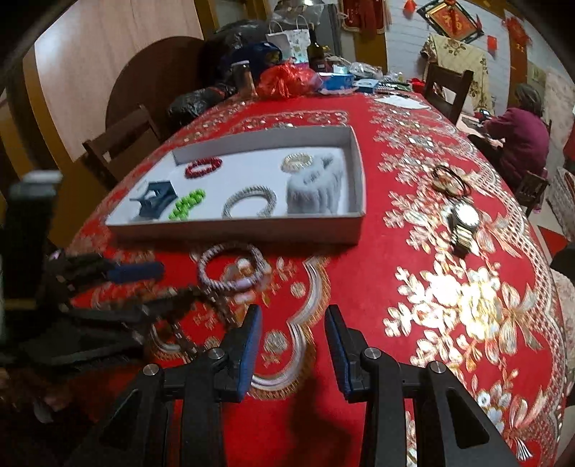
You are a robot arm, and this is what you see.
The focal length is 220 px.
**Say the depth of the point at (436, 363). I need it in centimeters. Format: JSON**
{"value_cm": 6.5}

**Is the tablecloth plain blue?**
No, it's red with a floral pattern.

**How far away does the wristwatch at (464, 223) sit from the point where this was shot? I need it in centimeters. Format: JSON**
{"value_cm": 16.6}

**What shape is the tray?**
The tray is rectangular.

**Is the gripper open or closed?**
It's open.

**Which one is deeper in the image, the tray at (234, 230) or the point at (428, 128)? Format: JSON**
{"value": "point at (428, 128)"}

